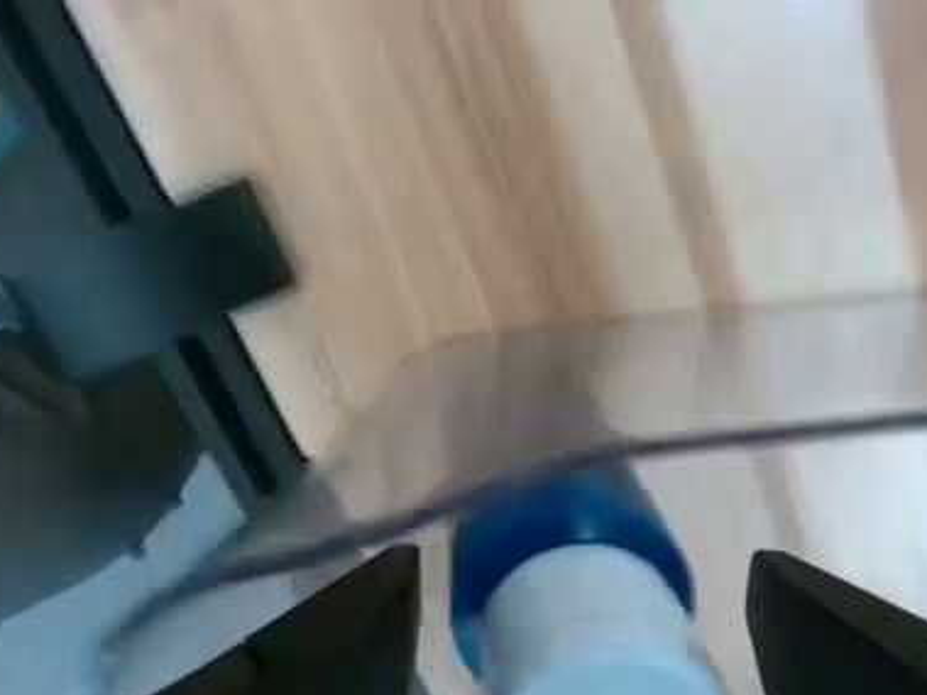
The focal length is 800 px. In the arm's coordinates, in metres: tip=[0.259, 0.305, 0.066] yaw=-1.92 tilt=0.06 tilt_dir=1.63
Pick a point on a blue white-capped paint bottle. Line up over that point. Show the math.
Blue white-capped paint bottle: pixel (571, 674)
Where the gripper would land: (587, 578)
Offset right in the image ≈ -0.003 m
Offset up in the image ≈ 0.008 m, ignoring height (the point only appears below the landing spot because of the viewpoint)
Image right, in the arm's axes = (cos(yaw), sin(yaw)) = (cos(-1.92), sin(-1.92)) = (-0.342, -0.940)
Image up, in the arm's axes = (-sin(yaw), cos(yaw)) = (0.940, -0.342)
Move = offset right * image right + offset up * image up = -0.003 * (-0.342, -0.940) + 0.008 * (0.940, -0.342) = (0.009, 0.000) m
Goal = tip + move = (0.259, 0.305) + (0.009, 0.000) = (0.268, 0.305) m
Distance to move = sqrt(0.009^2 + 0.000^2) = 0.009 m
Lined up already (within 0.02 m)? 0.009 < 0.02, so yes
